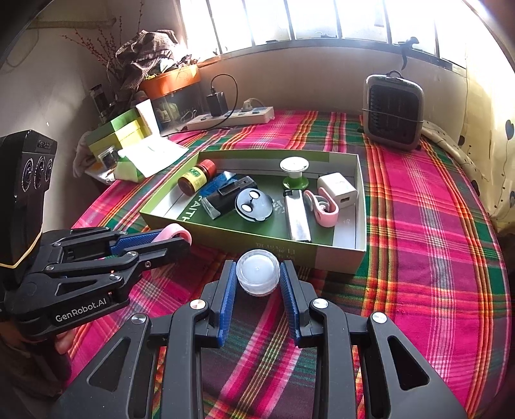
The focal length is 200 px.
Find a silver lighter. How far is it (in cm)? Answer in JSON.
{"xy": [294, 202], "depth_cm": 21.2}
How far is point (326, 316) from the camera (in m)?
0.070
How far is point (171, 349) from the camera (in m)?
0.052
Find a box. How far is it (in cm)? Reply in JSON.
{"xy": [338, 249], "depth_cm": 13.6}
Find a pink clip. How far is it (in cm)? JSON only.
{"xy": [326, 217], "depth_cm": 18.5}
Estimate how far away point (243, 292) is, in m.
0.163
